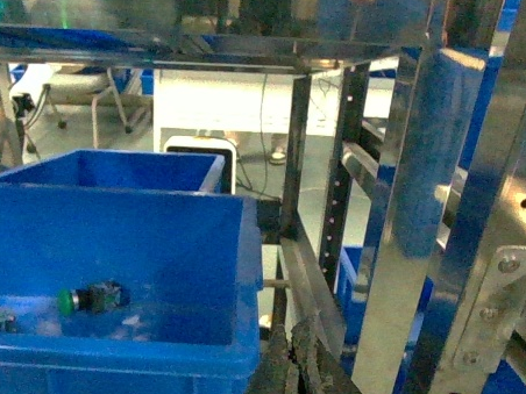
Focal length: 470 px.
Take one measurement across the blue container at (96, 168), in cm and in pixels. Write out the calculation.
True size: about 35.4 cm
Edges: (24, 166), (222, 173)
Apparent size = sqrt((222 - 24)^2 + (173 - 166)^2) = 198 px
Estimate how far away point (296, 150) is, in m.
1.003
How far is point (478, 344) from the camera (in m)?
0.387
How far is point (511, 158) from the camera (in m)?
0.308
